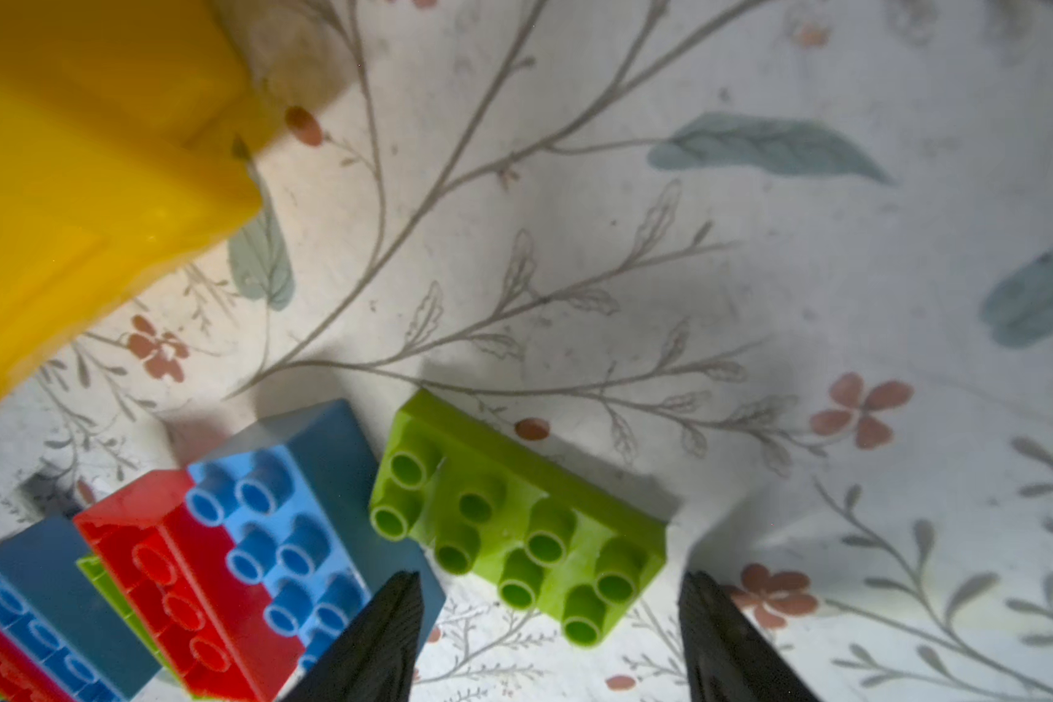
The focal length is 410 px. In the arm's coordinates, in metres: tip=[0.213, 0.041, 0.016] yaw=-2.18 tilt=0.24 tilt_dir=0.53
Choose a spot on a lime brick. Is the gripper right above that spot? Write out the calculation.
Lime brick: pixel (518, 516)
Spot straight below the gripper: (558, 597)
Gap right in the picture ≈ -0.009 m
Gap up in the picture ≈ 0.020 m
Picture right, in the arm's axes = (cos(yaw), sin(yaw)) = (cos(-2.18), sin(-2.18)) = (-0.572, -0.820)
Picture up, in the arm's axes = (-sin(yaw), cos(yaw)) = (0.820, -0.572)
Move = gap right × picture right + gap up × picture up = -0.009 × (-0.572, -0.820) + 0.020 × (0.820, -0.572) = (0.022, -0.004) m
New position = tip + move = (0.213, 0.041) + (0.022, -0.004) = (0.235, 0.037) m
Distance to move = √(0.022² + (-0.004)²) = 0.022 m
Lined up (within 0.02 m)? 0.022 ≥ 0.02, so no
